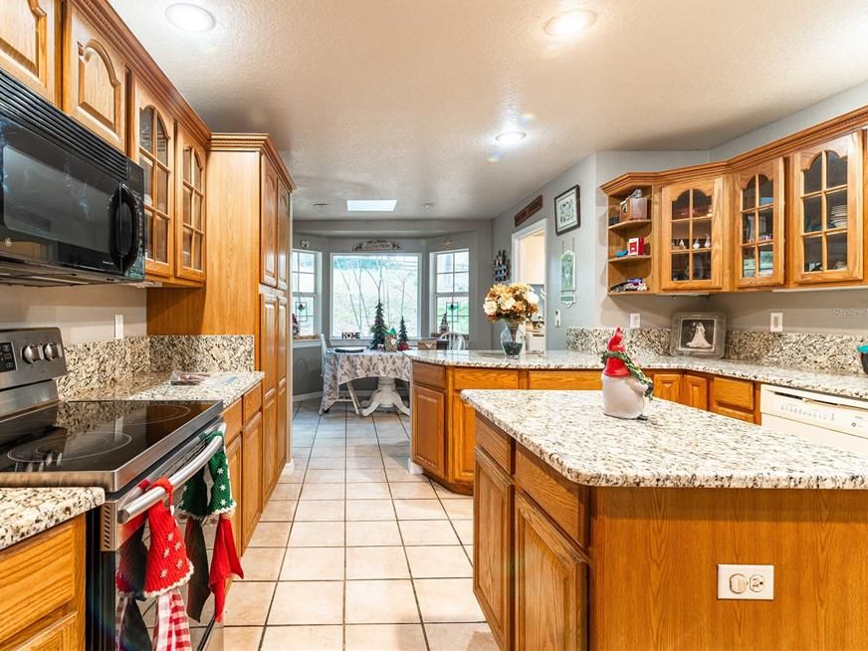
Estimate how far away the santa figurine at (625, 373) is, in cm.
139.1
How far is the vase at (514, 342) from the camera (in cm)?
345.9
